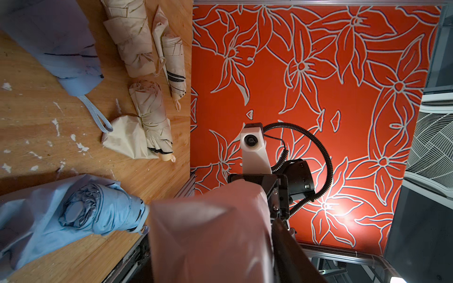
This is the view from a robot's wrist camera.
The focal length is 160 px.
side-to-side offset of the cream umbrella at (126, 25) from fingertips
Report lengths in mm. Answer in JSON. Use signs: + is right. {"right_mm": -165}
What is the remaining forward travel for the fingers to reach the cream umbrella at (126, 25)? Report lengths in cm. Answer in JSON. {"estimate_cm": 24.0}
